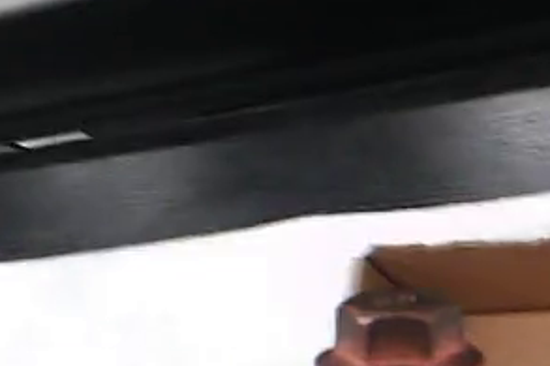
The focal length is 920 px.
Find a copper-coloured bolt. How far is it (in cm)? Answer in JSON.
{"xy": [400, 338], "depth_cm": 10.7}
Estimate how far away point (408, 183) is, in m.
0.357
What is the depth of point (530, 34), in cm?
37.2
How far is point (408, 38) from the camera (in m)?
0.389
